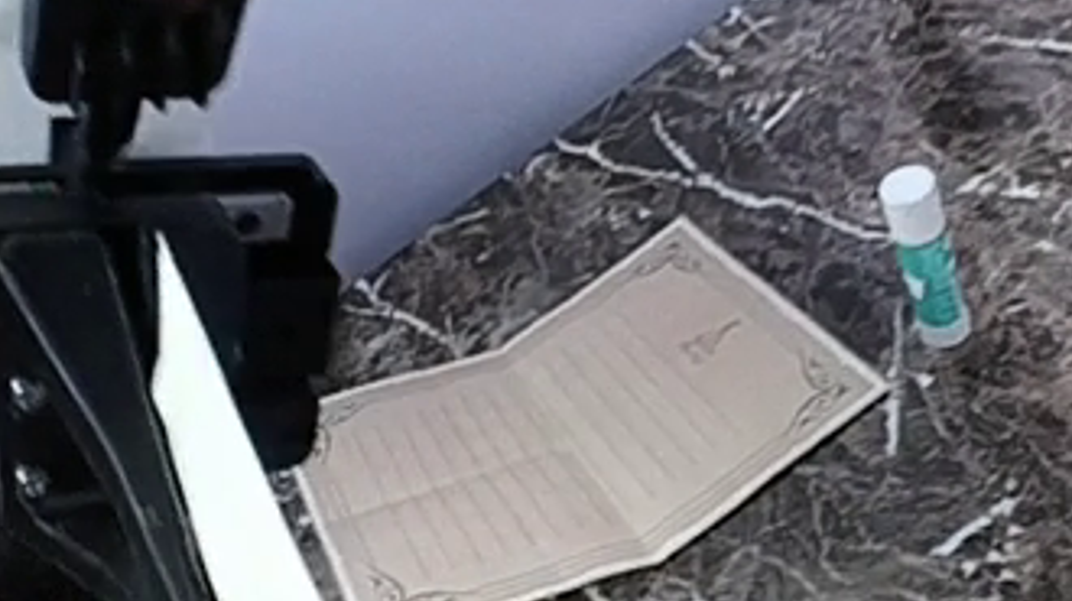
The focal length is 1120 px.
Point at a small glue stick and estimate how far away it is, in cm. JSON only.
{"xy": [907, 193], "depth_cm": 42.9}
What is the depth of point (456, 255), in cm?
69.7
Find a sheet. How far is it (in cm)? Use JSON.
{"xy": [482, 485], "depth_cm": 51.3}
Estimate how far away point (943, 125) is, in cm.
58.7
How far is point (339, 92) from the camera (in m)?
0.712
